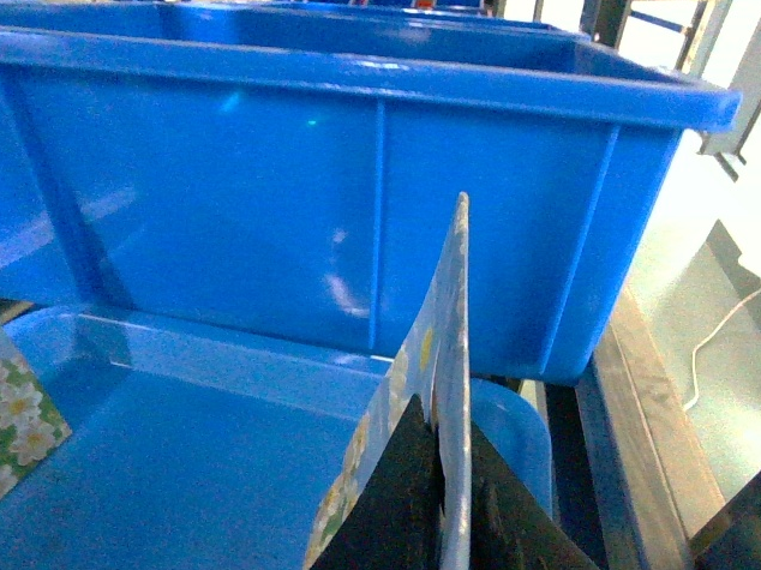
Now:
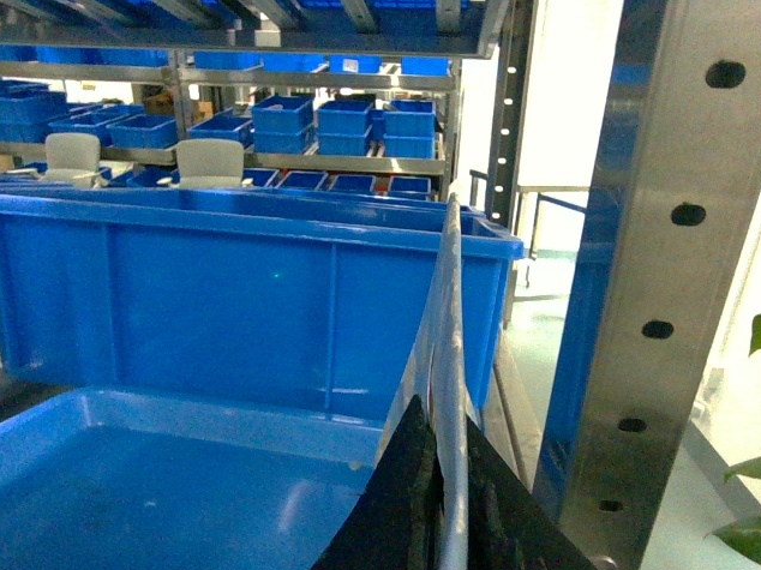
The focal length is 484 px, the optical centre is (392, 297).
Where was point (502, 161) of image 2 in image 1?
out of view
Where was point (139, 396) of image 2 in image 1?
[116, 325]
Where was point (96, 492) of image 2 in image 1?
[59, 477]
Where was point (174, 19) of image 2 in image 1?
out of view
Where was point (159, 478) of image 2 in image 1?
[145, 453]
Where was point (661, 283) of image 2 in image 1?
out of view
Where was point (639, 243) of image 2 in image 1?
out of view
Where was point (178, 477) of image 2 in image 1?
[171, 451]
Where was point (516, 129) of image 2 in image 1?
out of view
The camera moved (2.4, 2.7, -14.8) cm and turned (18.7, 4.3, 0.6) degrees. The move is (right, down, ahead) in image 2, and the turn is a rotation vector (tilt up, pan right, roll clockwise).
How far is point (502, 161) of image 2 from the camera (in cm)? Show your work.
In image 1: out of view, so can't triangulate
Depth by eye ≈ 82.5 cm
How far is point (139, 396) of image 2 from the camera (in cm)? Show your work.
In image 1: (116, 325)
Lens distortion: small
Corrected for the turn = (116, 325) rotated by (-18.7, -4.3, -0.6) degrees = (42, 502)
Shift in y = 502 − 396 = 106 px
Pixels from centre = 502 − 297 = 205 px
Depth = (focal length × move down − pixels from centre × move ahead) / shift = (484 × 2.7 − 205 × (-14.8)) / 106 = (1306.8 − (-3034)) / 106 = 4340.8 / 106 = 41.0 cm
